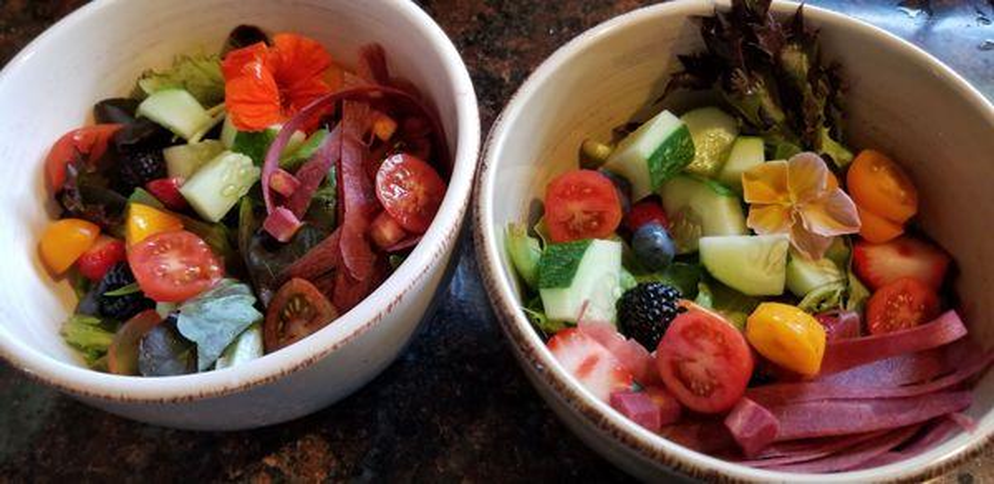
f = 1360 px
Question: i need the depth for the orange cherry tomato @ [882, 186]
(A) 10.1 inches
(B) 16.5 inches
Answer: (B) 16.5 inches

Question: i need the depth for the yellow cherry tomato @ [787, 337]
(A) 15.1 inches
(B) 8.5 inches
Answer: (A) 15.1 inches

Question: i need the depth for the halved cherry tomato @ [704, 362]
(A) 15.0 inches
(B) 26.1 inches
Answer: (A) 15.0 inches

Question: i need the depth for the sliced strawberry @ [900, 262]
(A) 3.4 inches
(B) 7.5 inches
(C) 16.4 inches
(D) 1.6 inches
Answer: (C) 16.4 inches

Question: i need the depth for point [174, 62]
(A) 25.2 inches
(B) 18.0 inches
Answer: (B) 18.0 inches

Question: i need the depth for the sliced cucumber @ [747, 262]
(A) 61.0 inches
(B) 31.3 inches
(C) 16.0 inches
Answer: (C) 16.0 inches

